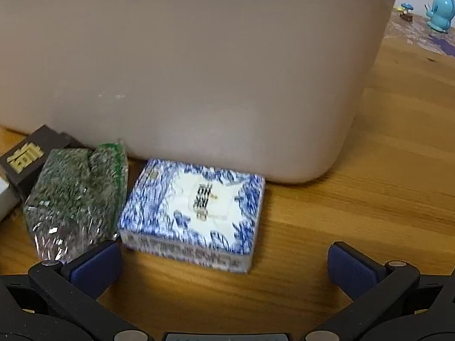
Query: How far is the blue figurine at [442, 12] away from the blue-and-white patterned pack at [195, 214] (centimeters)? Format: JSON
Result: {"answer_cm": 53.7}
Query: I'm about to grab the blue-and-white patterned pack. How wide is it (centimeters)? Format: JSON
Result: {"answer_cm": 6.3}
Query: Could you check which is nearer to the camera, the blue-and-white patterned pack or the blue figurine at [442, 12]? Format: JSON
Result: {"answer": "blue-and-white patterned pack"}
